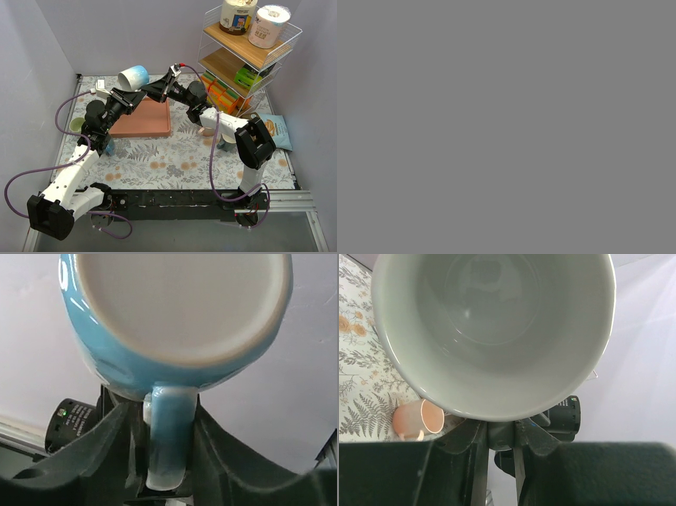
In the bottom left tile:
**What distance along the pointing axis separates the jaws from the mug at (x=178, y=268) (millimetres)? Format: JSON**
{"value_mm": 13}

